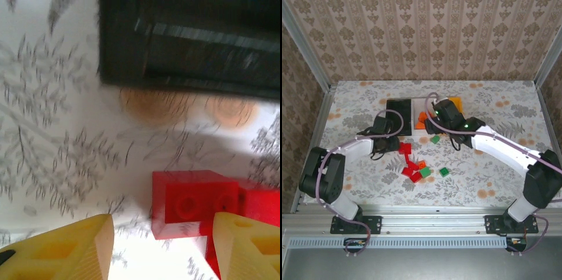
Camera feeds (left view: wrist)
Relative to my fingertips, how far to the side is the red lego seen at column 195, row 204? Roughly 1.3 cm right.
